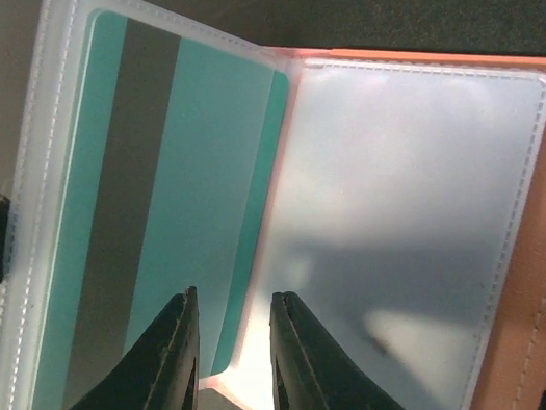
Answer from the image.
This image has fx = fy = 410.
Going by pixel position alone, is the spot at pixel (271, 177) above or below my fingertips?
Above
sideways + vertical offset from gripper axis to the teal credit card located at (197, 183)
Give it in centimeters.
Left 0.9 cm / up 2.8 cm
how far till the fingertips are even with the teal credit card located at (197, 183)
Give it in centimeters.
1.2 cm
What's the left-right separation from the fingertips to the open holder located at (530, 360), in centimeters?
Right 5.5 cm
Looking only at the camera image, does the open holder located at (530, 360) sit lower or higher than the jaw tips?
Lower
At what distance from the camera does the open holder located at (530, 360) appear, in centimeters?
7.5 cm
